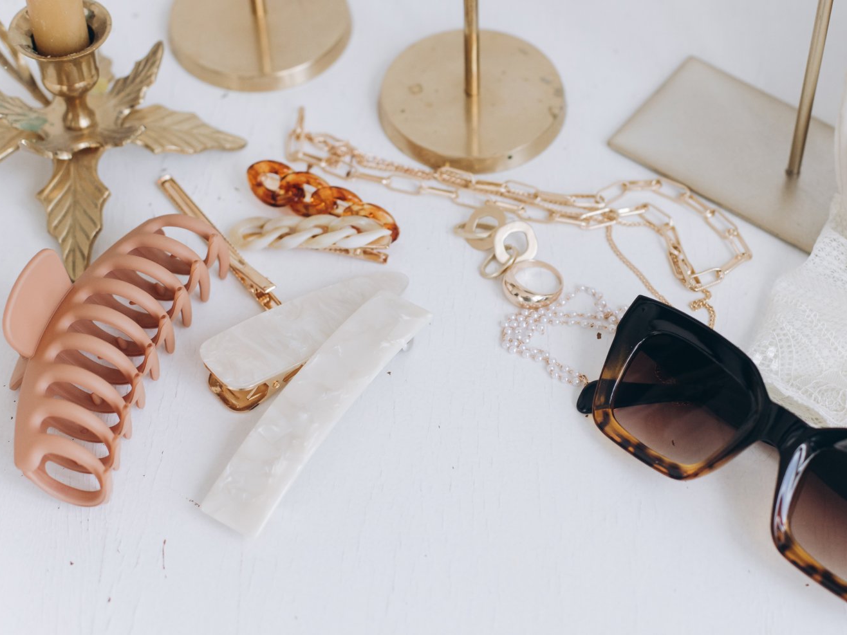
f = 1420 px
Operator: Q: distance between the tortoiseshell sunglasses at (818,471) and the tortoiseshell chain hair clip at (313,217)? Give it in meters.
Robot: Approximately 0.217 meters.
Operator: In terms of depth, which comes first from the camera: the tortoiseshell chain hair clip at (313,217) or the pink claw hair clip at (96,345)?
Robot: I'd say the pink claw hair clip.
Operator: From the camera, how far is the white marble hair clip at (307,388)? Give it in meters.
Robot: The depth is 0.494 meters.
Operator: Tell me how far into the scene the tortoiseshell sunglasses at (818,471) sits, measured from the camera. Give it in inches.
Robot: Around 18.7 inches.
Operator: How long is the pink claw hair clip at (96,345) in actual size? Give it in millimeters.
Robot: 103 millimeters.
